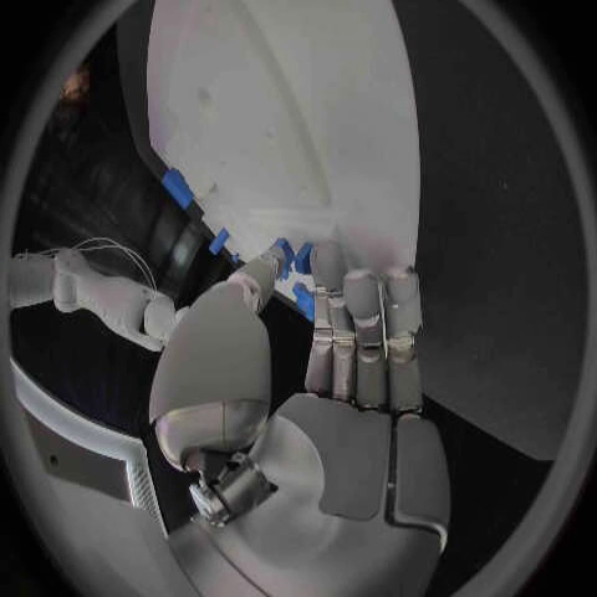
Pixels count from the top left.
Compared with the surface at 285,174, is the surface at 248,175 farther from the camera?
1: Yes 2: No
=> 1: Yes
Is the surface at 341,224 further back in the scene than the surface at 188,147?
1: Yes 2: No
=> 2: No
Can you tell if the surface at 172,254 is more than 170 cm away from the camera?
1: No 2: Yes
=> 1: No
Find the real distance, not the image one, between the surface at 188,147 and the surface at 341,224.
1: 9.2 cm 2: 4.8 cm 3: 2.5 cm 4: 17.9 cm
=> 4: 17.9 cm
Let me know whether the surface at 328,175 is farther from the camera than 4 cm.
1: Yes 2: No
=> 1: Yes
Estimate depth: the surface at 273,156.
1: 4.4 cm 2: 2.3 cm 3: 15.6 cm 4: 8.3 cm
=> 4: 8.3 cm
